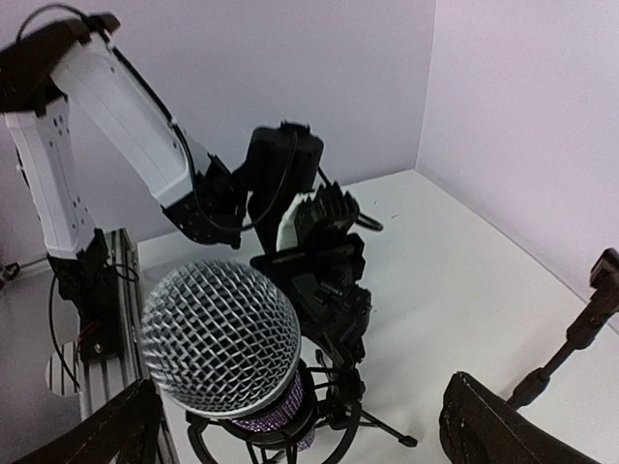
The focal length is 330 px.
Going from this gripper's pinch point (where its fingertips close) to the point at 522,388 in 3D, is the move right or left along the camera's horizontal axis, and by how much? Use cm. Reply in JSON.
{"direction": "right", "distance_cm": 21.2}

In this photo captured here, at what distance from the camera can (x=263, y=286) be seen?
10.5 cm

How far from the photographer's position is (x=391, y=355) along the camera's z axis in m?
0.428

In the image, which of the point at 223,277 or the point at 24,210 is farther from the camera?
the point at 24,210

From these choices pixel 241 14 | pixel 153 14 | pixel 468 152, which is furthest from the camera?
pixel 468 152

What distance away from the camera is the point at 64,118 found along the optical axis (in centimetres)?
28.2

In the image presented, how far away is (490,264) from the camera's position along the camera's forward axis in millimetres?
563

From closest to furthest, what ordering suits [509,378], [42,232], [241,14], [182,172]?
[182,172]
[509,378]
[241,14]
[42,232]

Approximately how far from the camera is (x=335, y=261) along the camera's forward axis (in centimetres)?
27.1

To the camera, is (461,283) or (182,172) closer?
(182,172)

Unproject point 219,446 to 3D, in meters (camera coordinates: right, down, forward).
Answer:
(-0.098, 0.251, 0.328)

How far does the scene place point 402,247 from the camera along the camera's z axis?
1.987ft

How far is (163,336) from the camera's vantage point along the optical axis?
0.089 meters

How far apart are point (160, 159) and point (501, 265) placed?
598 millimetres

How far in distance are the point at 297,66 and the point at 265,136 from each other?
377 mm

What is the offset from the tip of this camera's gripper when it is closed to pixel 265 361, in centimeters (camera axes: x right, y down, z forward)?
(-1.1, -1.3, 0.3)

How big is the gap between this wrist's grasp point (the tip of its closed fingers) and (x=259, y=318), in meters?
0.029

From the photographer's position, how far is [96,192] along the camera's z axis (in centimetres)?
54.1

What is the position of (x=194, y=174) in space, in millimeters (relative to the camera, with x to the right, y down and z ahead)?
(-100, -54, 295)

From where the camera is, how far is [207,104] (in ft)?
1.817

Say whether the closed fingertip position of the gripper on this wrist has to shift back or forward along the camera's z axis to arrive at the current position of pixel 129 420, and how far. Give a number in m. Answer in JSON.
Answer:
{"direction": "back", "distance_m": 0.019}

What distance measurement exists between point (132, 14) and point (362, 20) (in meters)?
0.440

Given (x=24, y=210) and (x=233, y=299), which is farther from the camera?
(x=24, y=210)

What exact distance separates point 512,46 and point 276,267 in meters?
0.629

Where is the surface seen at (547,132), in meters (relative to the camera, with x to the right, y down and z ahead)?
(0.465, -0.189, 0.493)

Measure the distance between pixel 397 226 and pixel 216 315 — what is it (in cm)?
60.6

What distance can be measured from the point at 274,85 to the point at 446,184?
1.638 feet
